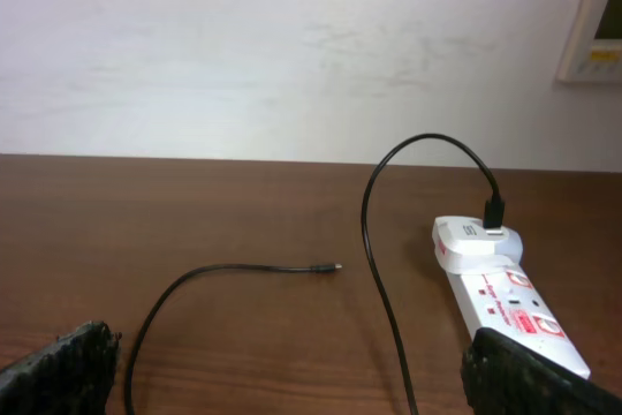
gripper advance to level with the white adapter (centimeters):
17.0
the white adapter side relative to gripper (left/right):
right
